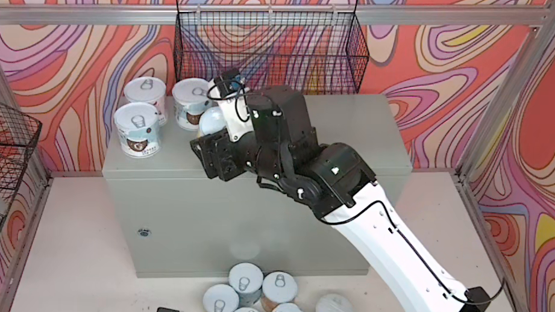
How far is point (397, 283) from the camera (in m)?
0.53
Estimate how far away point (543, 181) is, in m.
0.97
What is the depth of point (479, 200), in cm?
123.7
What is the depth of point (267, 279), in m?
0.95
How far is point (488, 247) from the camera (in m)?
1.11
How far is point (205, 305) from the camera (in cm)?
91.9
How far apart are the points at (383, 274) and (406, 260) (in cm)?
3.8
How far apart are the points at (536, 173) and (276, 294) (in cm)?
64.1
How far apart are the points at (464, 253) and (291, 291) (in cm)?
46.5
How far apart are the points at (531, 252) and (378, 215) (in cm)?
72.1
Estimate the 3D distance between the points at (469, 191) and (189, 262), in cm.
84.7
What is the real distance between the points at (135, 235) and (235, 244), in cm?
23.6
